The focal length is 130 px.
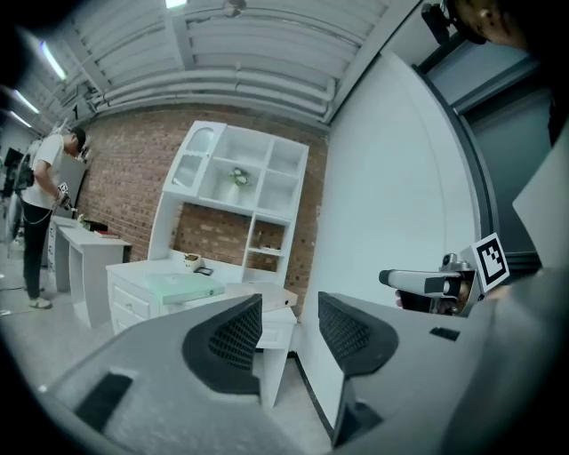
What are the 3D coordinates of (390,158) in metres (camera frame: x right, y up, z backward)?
(0.561, 0.385, -0.585)

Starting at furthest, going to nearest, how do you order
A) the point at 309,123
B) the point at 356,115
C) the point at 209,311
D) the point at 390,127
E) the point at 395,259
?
the point at 309,123 → the point at 356,115 → the point at 390,127 → the point at 395,259 → the point at 209,311

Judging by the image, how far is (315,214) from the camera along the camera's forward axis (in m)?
1.310

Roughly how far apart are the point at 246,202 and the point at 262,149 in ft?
1.699

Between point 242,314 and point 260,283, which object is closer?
point 242,314

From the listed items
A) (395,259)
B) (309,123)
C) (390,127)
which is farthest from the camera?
(309,123)

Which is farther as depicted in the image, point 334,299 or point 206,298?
point 206,298

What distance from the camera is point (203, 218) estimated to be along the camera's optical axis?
1078 mm

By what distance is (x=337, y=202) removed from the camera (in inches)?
41.83

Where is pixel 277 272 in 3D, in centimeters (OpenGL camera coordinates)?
(-8.6, -35.1, -103.5)

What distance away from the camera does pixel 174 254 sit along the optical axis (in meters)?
0.917

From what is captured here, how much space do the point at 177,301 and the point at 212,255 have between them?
70.9cm

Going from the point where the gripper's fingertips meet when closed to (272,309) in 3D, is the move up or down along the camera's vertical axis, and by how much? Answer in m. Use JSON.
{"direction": "down", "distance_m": 0.328}

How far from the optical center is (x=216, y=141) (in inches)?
33.16

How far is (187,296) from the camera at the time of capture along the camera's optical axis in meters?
0.442

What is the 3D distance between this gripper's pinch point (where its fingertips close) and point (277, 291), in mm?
678

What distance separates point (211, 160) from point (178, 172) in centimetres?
26.2

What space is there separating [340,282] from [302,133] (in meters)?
1.579

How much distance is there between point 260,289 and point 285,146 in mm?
1093

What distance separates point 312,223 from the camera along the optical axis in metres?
1.294

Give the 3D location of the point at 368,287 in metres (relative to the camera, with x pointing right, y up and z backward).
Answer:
(0.408, -0.304, -0.597)

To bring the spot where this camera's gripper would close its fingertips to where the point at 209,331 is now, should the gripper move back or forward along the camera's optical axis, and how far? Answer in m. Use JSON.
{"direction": "back", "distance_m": 0.055}

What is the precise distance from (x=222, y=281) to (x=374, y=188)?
4.145 feet

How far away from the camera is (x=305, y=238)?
1263 mm

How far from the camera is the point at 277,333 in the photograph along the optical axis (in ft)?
1.638

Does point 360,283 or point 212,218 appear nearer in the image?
point 360,283

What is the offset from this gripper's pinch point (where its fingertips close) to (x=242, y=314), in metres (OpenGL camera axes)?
(-0.040, -0.006, 0.029)
